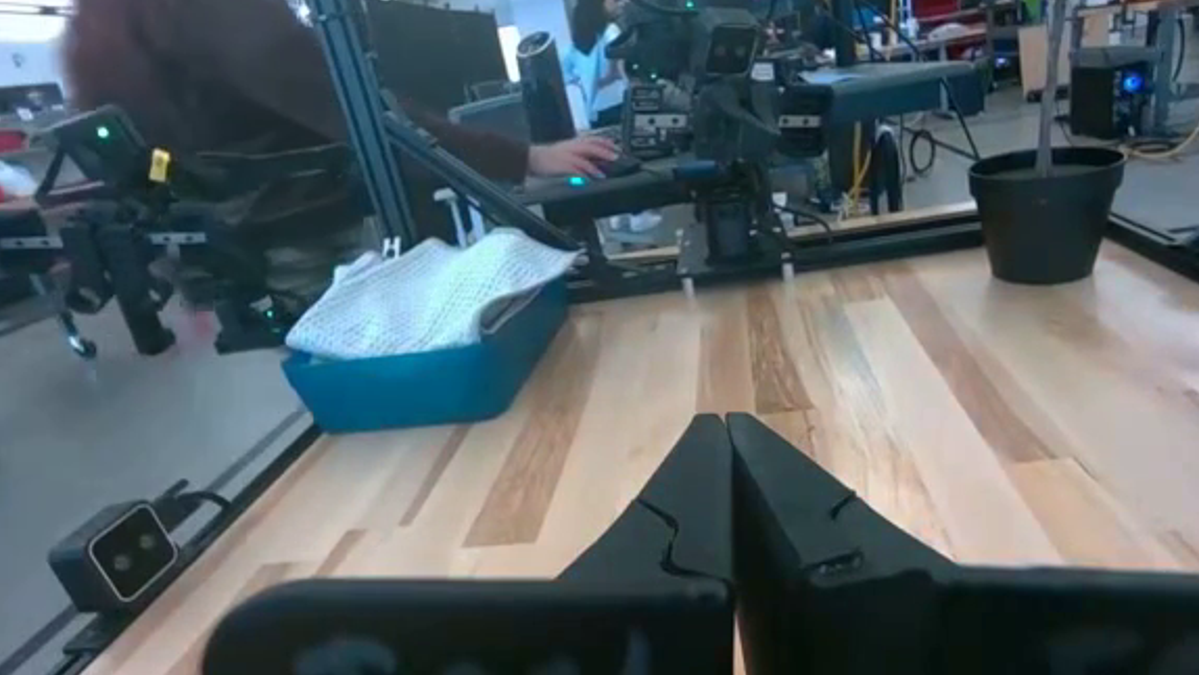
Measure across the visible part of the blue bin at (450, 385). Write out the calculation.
Real size ≈ 20.9 cm
Edge pixels: (309, 409), (549, 342)
Size in pixels = √((549 − 309)² + (409 − 342)²) = 249 px
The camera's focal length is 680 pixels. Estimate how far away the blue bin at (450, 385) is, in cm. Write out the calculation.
Distance = focal length × real size ÷ size in pixels = 680 × 20.9 ÷ 249 = 57.1 cm
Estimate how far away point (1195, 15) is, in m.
4.441
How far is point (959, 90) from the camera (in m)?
1.144
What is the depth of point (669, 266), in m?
0.758
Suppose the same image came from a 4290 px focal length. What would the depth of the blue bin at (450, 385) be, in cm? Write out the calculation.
Distance = focal length × real size ÷ size in pixels = 4290 × 20.9 ÷ 249 = 360.1 cm
